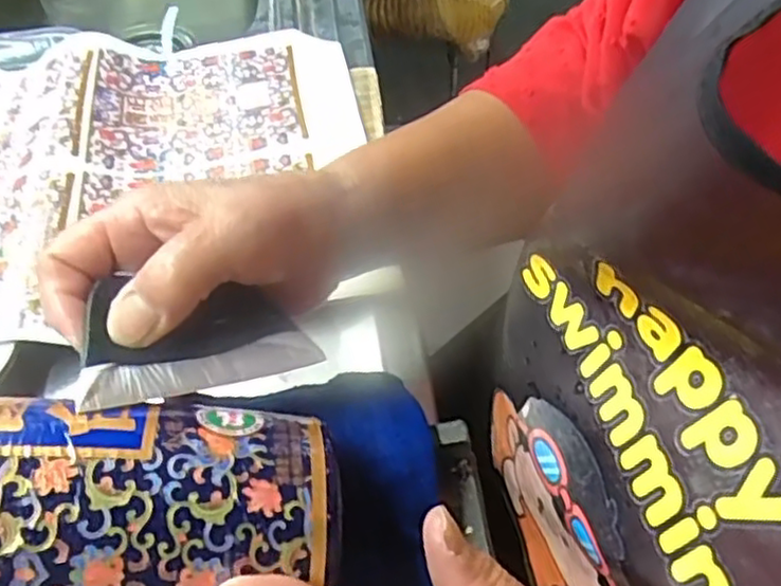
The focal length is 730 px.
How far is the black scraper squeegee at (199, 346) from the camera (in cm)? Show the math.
Edge pixels: (74, 396), (323, 352)
Physical size ≈ 9.1 cm
Size in the image = √((323 − 74)² + (396 − 352)²) = 253 px
Distance from the camera = focal length × physical size ÷ size in the image = 730 × 9.1 ÷ 253 = 26.3 cm
